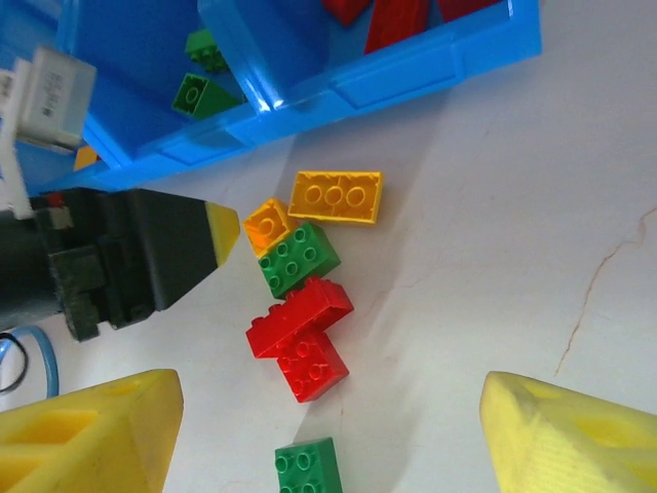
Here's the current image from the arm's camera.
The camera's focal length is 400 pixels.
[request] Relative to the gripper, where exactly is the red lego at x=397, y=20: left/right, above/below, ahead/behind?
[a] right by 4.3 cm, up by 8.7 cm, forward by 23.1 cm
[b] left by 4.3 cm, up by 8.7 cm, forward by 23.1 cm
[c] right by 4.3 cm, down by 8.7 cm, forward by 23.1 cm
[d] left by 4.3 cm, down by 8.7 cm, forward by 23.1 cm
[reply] a
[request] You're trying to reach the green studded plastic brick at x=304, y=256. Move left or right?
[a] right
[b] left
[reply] b
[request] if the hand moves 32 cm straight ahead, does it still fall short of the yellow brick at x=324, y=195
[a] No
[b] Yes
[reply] a
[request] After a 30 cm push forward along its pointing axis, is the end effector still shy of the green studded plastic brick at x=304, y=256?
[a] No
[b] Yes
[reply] a
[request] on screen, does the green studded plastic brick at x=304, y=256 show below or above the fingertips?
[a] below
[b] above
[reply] b
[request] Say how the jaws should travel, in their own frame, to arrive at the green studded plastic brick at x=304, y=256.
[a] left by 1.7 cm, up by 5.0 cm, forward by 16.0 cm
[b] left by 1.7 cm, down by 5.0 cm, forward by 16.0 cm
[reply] b
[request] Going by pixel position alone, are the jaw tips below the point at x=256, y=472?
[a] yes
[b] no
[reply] b
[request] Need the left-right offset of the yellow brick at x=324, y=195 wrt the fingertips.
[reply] Left by 0.4 cm
